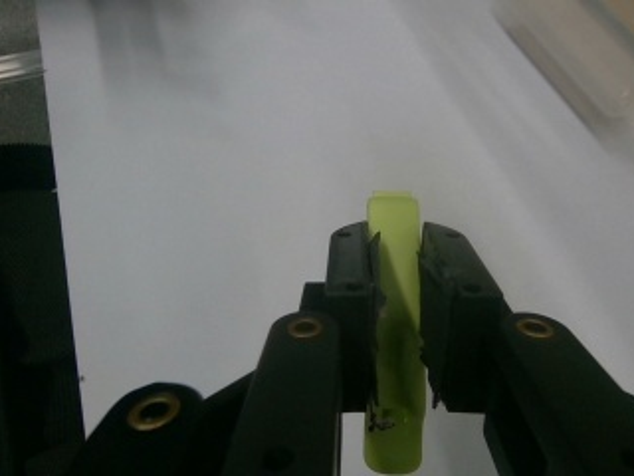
Where along the depth axis is the flat yellow-green plastic strip at (393, 336), counting from the camera? Tell me briefly.

It's 86 millimeters away.

Where along the depth axis is pixel (260, 197), counting from the camera? Tell me briefly.

It's 236 millimeters away.

Where along the depth axis is pixel (109, 274), counting from the camera? Tell me briefly.

It's 221 millimeters away.

Where along the depth axis is pixel (460, 415), counting from the camera? Tell me briefly.

It's 183 millimeters away.

Where along the depth axis is pixel (436, 244), counting from the camera? Tell me briefly.

It's 88 millimeters away.

